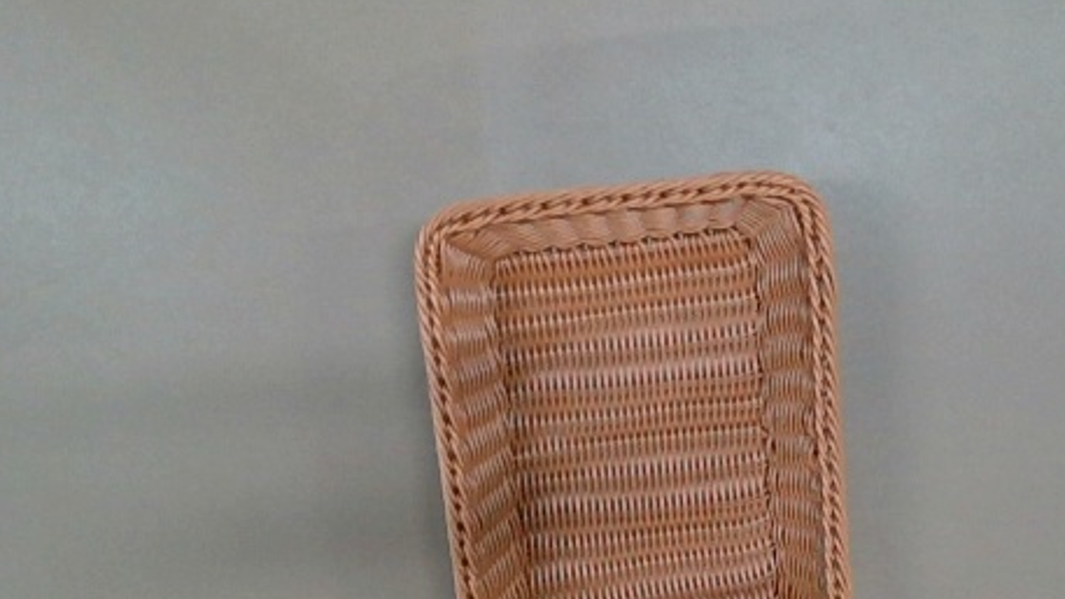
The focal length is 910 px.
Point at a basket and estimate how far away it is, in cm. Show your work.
Pixel: (632, 339)
Opposite edges: (443, 475), (839, 435)
Apparent size = √((839 - 443)² + (475 - 435)²) = 398 px
True size ≈ 24.4 cm
Depth = focal length × true size / apparent size = 910 × 24.4 / 398 = 55.8 cm
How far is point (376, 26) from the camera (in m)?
0.56
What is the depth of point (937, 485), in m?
0.62
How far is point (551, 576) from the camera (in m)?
0.62
